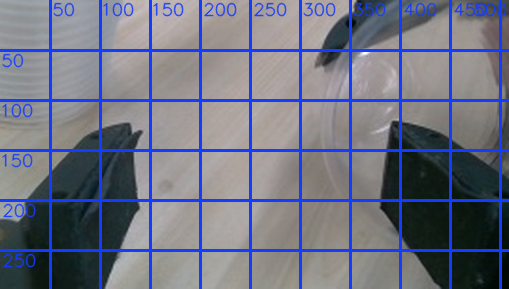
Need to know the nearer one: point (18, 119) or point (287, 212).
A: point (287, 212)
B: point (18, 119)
B
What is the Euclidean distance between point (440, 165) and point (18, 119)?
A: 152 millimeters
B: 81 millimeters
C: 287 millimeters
A
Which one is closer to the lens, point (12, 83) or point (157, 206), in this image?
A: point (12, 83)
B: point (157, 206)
A
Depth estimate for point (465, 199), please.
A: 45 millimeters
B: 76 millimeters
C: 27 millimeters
B
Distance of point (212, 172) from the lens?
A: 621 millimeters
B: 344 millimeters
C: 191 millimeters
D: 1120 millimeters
C
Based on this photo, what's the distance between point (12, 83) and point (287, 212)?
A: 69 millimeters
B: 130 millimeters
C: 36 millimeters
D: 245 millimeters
B
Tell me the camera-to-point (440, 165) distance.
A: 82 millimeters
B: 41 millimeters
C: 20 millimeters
A
